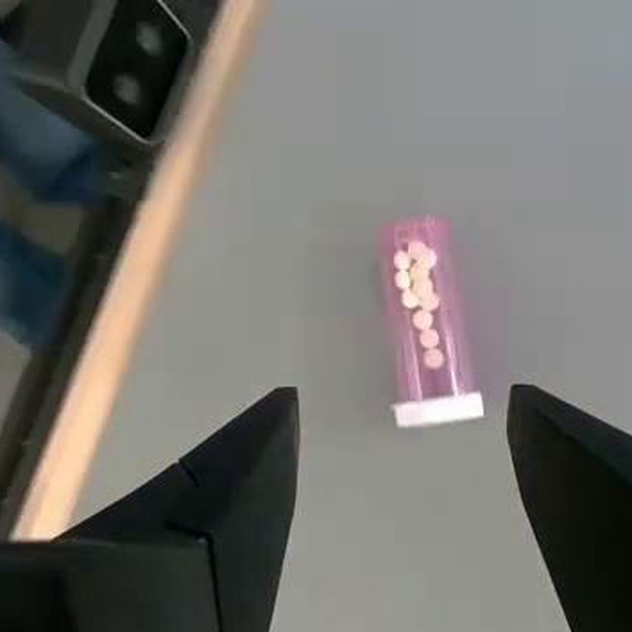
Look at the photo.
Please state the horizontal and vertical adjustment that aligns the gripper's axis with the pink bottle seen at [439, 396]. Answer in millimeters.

right 15 mm and down 38 mm

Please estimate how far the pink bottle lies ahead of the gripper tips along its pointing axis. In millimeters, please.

79 mm

